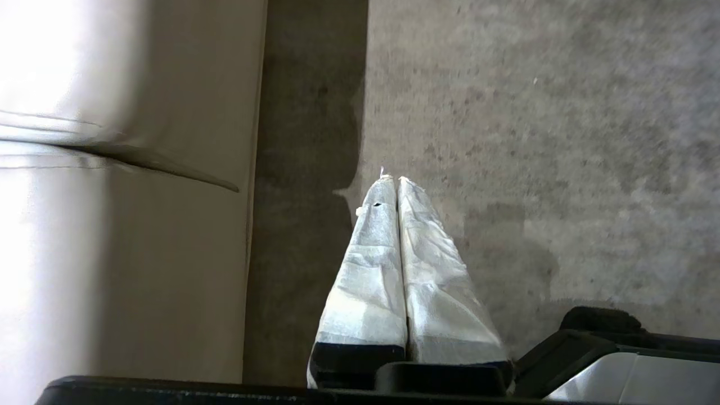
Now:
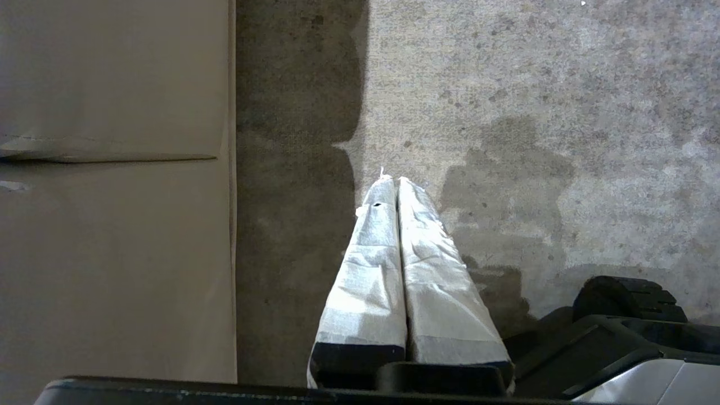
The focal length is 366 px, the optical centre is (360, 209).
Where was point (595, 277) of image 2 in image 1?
[572, 309]
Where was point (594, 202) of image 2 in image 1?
[563, 242]
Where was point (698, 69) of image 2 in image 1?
[632, 132]
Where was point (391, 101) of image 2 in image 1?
[383, 155]
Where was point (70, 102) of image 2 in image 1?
[167, 120]
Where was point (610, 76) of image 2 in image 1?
[563, 136]
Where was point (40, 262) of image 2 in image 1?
[136, 225]
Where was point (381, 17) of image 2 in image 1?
[375, 89]
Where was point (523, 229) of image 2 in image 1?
[503, 266]
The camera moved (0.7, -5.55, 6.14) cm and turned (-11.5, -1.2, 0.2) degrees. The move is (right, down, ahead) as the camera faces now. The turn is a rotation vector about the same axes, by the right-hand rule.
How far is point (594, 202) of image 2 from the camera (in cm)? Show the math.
Same point in image 1: (563, 242)
Lens distortion: small
Without the rotation = (563, 242) rotated by (11.5, 1.2, -0.2) degrees = (574, 167)
Shift in y = 167 − 202 = -35 px
Pixels from centre = 167 − 209 = -42 px
Depth = (focal length × move down − pixels from centre × move ahead) / shift = (366 × (-5.55) − (-42) × 6.14) / (-35) = (-2031.3 − (-257.88)) / (-35) = -1773.42 / (-35) = 50.7 cm
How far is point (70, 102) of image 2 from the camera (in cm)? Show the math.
Same point in image 1: (167, 120)
Lens distortion: small
Without the rotation = (167, 120) rotated by (11.5, 1.2, -0.2) degrees = (163, 39)
Shift in x = 163 − 70 = 93 px
Pixels from centre = 163 − 360 = -197 px
Depth = (focal length × move right − pixels from centre × move ahead) / shift = (366 × 0.7 − (-197) × 6.14) / 93 = (256.2 − (-1209.58)) / 93 = 1465.78 / 93 = 15.8 cm
